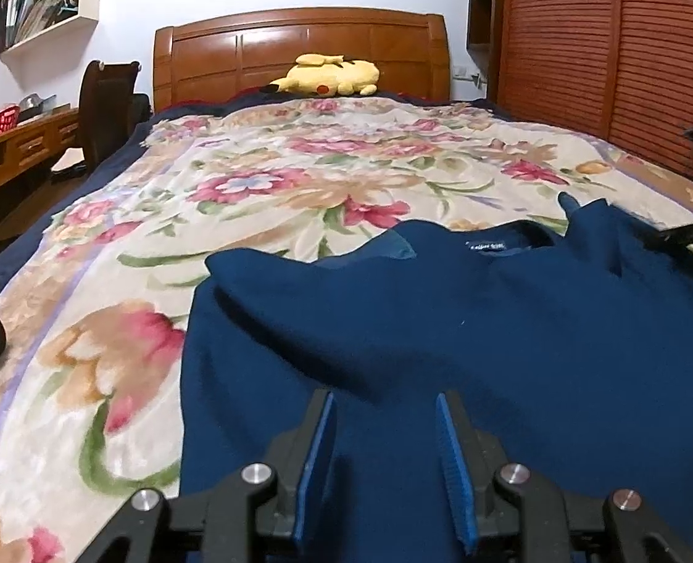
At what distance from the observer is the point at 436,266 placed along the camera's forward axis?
28.4cm

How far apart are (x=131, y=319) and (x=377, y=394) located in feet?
0.790

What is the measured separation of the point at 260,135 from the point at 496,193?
76.1 centimetres

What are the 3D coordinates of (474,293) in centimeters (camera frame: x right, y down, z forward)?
(9.2, 0.8, 26.2)

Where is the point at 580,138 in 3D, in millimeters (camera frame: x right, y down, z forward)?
(570, -371, 769)

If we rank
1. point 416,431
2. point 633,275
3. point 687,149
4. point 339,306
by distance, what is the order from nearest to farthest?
1. point 416,431
2. point 339,306
3. point 633,275
4. point 687,149

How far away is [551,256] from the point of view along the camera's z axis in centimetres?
29.3

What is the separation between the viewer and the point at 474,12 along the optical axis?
162.7 centimetres

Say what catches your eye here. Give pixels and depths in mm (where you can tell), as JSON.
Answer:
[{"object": "wooden headboard", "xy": [300, 43], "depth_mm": 1557}, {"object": "floral blanket", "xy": [269, 191], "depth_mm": 576}, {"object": "yellow plush toy", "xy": [329, 75], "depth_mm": 1456}, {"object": "slatted wooden wardrobe", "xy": [669, 30]}, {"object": "dark blue sweater", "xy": [517, 351], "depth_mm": 205}]

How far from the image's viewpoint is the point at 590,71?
3.085ft

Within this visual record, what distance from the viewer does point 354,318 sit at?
232 mm

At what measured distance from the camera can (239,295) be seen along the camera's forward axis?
239 mm

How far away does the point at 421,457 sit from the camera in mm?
149

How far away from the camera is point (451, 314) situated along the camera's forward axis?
0.785 ft

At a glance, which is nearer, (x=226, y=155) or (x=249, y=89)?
(x=226, y=155)

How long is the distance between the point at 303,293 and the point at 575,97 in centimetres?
132.8

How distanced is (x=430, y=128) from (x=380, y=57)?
846 mm

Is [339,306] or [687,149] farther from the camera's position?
[687,149]
